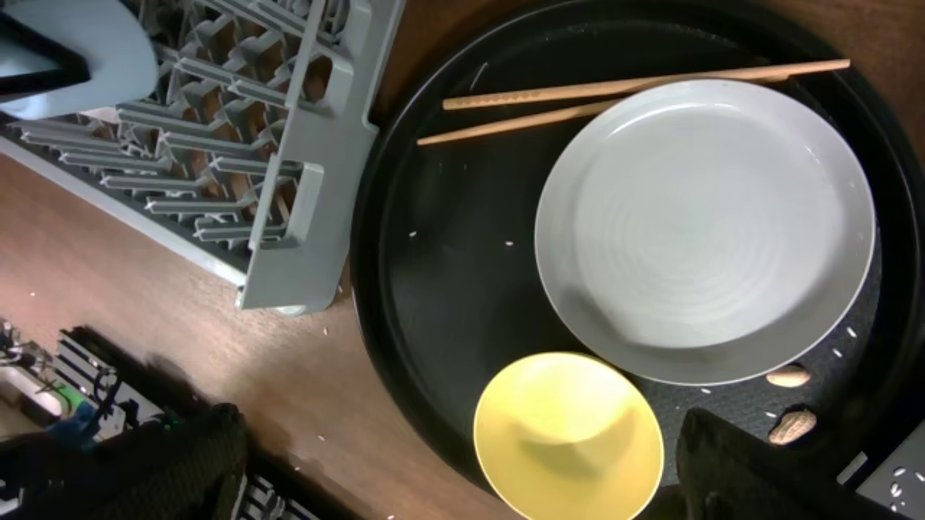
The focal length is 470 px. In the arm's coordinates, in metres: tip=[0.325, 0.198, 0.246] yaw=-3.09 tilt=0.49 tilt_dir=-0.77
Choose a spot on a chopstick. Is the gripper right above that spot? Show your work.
Chopstick: at (625, 85)
Going straight down, the gripper lands at: (583, 283)
Gap right in the image ≈ 0.025 m
Gap up in the image ≈ 0.130 m
Image right, in the arm's axes = (cos(yaw), sin(yaw)) = (cos(-3.09), sin(-3.09)) = (-0.999, -0.052)
Image up, in the arm's axes = (-sin(yaw), cos(yaw)) = (0.052, -0.999)
Move = gap right * image right + gap up * image up = 0.025 * (-0.999, -0.052) + 0.130 * (0.052, -0.999) = (-0.018, -0.131) m
New position = tip + move = (0.325, 0.198) + (-0.018, -0.131) = (0.307, 0.067) m
Distance to move = sqrt((-0.018)^2 + (-0.131)^2) = 0.132 m
Lined up (within 0.02 m)? 0.132 >= 0.02, so no
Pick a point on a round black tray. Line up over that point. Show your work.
Round black tray: at (457, 315)
Going straight down, the gripper lands at: (583, 283)
Gap right in the image ≈ -0.097 m
Gap up in the image ≈ -0.030 m
Image right, in the arm's axes = (cos(yaw), sin(yaw)) = (cos(-3.09), sin(-3.09)) = (-0.999, -0.052)
Image up, in the arm's axes = (-sin(yaw), cos(yaw)) = (0.052, -0.999)
Move = gap right * image right + gap up * image up = -0.097 * (-0.999, -0.052) + (-0.030) * (0.052, -0.999) = (0.095, 0.035) m
New position = tip + move = (0.325, 0.198) + (0.095, 0.035) = (0.420, 0.233) m
Distance to move = sqrt(0.095^2 + 0.035^2) = 0.101 m
Lined up to begin with (within 0.02 m)? 0.101 >= 0.02, so no
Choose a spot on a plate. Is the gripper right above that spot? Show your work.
Plate: at (704, 215)
Going straight down, the gripper lands at: (583, 283)
Gap right in the image ≈ 0.075 m
Gap up in the image ≈ 0.047 m
Image right, in the arm's axes = (cos(yaw), sin(yaw)) = (cos(-3.09), sin(-3.09)) = (-0.999, -0.052)
Image up, in the arm's axes = (-sin(yaw), cos(yaw)) = (0.052, -0.999)
Move = gap right * image right + gap up * image up = 0.075 * (-0.999, -0.052) + 0.047 * (0.052, -0.999) = (-0.072, -0.051) m
New position = tip + move = (0.325, 0.198) + (-0.072, -0.051) = (0.253, 0.147) m
Distance to move = sqrt((-0.072)^2 + (-0.051)^2) = 0.088 m
Lined up (within 0.02 m)? 0.088 >= 0.02, so no
